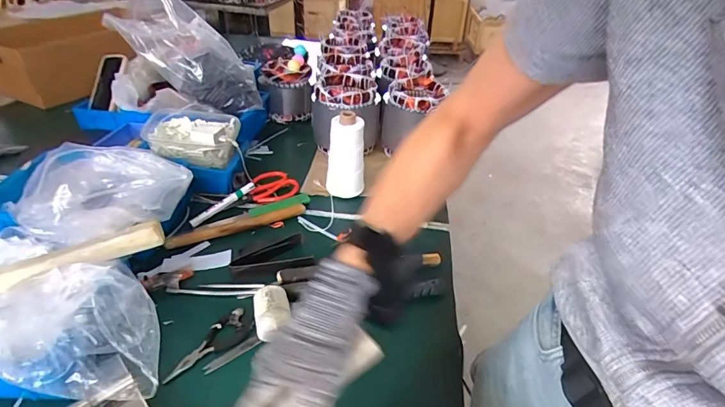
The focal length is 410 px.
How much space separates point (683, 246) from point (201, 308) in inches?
22.40

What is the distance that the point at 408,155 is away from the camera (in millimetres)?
382

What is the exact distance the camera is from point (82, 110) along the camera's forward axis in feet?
3.032

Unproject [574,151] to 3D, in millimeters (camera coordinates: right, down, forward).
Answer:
(1296, -319, 2490)

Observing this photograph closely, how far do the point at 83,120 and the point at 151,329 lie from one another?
688 millimetres

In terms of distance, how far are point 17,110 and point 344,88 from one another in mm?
811

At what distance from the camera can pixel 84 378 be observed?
0.406 meters

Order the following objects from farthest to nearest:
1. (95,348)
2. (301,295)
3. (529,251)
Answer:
(529,251) → (301,295) → (95,348)

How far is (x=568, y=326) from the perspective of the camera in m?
0.324

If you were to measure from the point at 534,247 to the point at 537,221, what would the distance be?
0.165 m

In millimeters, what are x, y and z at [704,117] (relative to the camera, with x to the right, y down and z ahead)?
(157, -40, 188)

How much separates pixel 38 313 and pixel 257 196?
37.7cm

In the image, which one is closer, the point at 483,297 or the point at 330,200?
the point at 330,200

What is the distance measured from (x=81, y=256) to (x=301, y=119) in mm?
658

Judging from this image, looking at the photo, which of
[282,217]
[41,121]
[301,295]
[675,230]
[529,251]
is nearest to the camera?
[675,230]

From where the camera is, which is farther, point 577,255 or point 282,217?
point 282,217

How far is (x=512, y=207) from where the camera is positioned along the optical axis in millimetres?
2088

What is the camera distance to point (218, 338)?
54.9 centimetres

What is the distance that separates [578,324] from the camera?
12.34 inches

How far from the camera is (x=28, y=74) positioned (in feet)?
3.373

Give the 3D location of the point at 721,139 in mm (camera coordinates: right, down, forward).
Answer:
(161, -29, 183)

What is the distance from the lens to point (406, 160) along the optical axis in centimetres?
37.7

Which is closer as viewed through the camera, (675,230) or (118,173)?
(675,230)
